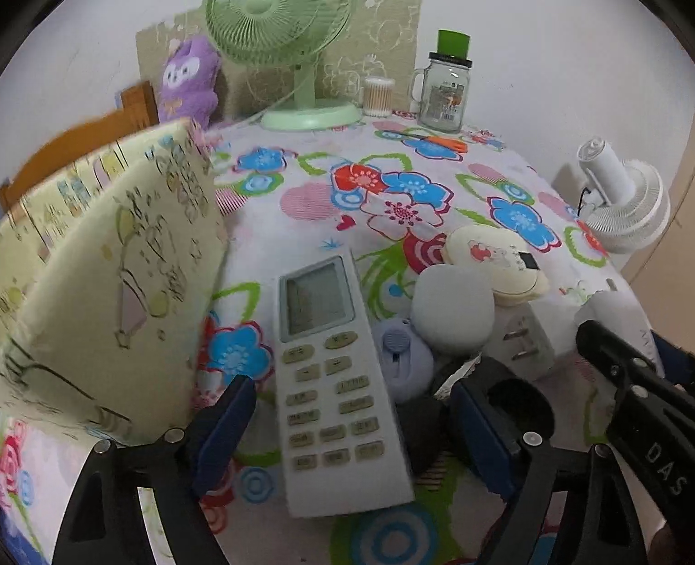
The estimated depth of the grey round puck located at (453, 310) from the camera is 13.3 cm.
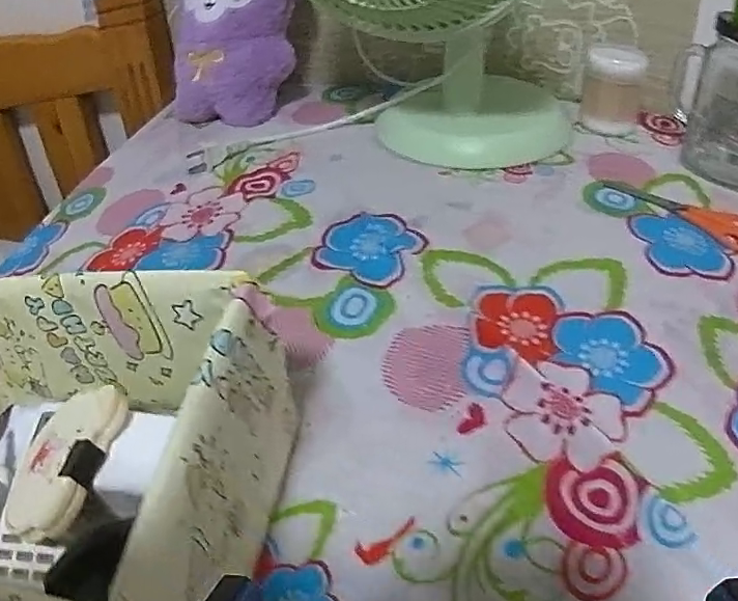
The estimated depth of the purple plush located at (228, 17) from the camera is 55.3 cm.
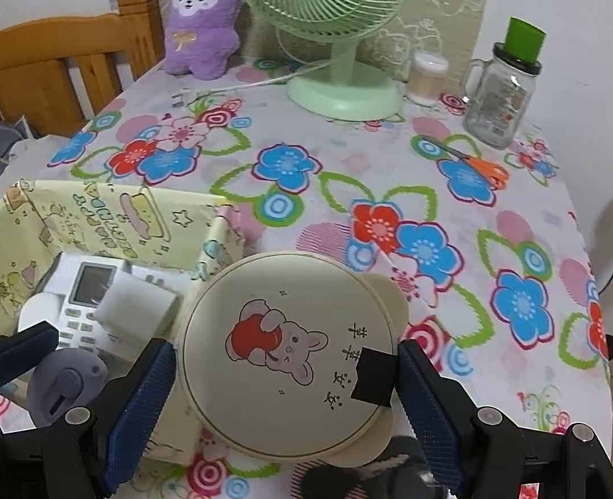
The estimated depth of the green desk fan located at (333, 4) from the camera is 29.4 cm.
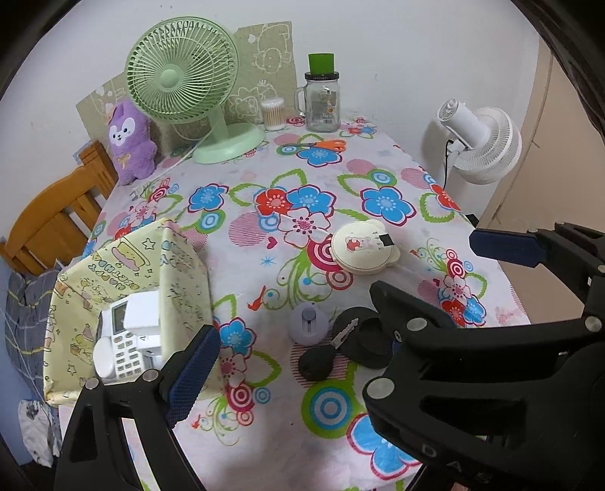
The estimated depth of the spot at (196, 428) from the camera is 16.6 cm.
